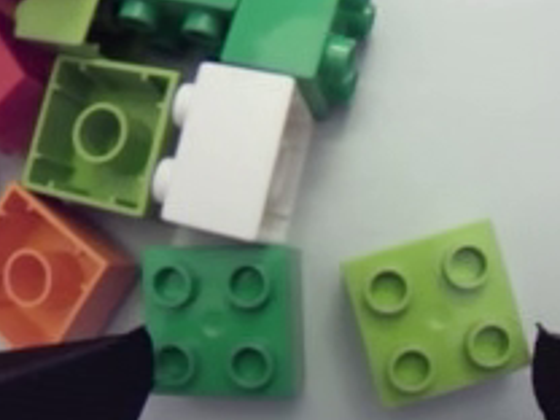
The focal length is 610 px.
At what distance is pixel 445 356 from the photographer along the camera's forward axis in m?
0.116

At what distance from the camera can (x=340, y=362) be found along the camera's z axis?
0.136 m

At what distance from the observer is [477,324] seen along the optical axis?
113 mm

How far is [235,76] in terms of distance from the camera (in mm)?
114

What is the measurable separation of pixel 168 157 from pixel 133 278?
34mm

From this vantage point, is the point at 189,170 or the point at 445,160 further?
the point at 445,160

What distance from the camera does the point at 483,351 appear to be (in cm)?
11.4

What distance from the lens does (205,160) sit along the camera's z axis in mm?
114

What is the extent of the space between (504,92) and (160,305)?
0.092m

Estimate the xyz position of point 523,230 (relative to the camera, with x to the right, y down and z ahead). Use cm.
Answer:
(5.6, 0.5, 13.2)

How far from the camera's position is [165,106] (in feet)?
0.408

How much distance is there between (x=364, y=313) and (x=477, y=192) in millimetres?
41

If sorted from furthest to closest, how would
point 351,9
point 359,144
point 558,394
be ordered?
1. point 359,144
2. point 351,9
3. point 558,394

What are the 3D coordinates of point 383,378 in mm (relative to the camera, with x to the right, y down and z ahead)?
(20, 34, 118)

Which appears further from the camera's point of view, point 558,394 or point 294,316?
point 294,316

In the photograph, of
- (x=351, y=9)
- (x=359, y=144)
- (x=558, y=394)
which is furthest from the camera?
(x=359, y=144)

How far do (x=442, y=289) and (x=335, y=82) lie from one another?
0.154 ft

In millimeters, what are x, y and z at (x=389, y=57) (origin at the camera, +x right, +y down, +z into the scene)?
(26, -36, 141)

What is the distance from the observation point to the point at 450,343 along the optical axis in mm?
116

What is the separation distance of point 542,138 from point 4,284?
0.133 meters

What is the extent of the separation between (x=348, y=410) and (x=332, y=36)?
0.272 feet

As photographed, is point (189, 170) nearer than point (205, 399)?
Yes

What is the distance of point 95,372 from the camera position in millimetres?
87
